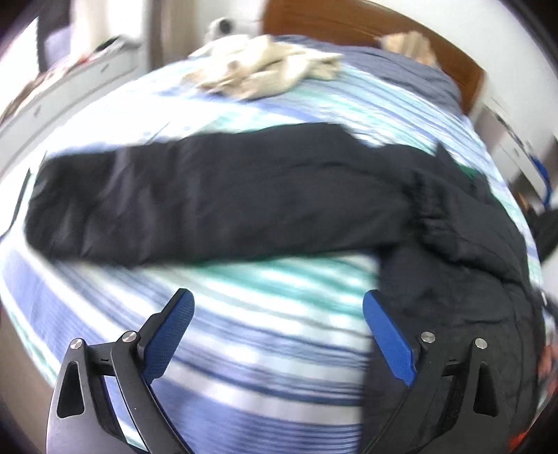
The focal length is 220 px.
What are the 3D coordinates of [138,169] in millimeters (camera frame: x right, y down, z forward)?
(-138, -61, 176)

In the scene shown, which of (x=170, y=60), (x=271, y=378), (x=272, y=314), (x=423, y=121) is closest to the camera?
(x=271, y=378)

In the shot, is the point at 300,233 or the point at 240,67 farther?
the point at 240,67

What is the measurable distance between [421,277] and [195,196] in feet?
0.723

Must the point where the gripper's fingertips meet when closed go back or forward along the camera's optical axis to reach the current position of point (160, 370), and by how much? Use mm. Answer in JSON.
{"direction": "back", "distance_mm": 67}

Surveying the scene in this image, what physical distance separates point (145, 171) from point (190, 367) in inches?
7.04

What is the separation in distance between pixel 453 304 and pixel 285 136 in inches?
10.28

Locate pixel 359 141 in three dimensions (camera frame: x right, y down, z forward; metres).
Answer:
(0.107, -0.119, 0.251)

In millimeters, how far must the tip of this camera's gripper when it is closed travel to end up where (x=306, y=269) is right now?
48

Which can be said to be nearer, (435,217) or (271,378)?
(271,378)

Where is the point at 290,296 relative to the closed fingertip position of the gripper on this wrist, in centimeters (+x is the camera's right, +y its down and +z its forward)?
(1.0, 1.5, 3.1)

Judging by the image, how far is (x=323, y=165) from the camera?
20.9 cm

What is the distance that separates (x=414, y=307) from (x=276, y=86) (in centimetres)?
45.7

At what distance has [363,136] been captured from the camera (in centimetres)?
36.1

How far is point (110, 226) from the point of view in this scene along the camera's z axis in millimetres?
147

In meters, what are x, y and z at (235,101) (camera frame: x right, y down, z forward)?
(-0.081, -0.246, 0.350)

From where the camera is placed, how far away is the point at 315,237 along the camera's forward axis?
0.568 ft

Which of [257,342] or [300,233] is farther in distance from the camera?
[300,233]

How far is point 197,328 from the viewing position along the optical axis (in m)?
0.138

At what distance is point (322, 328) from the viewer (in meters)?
0.154

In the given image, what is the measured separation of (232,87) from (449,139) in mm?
781

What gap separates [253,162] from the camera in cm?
20.4

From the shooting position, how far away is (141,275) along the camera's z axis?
15.3cm

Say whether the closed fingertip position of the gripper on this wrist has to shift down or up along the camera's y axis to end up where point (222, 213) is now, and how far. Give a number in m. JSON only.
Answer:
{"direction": "up", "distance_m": 0.049}

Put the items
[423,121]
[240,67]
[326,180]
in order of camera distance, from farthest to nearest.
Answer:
[423,121], [240,67], [326,180]

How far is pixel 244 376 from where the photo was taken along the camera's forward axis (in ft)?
0.399

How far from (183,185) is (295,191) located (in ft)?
0.335
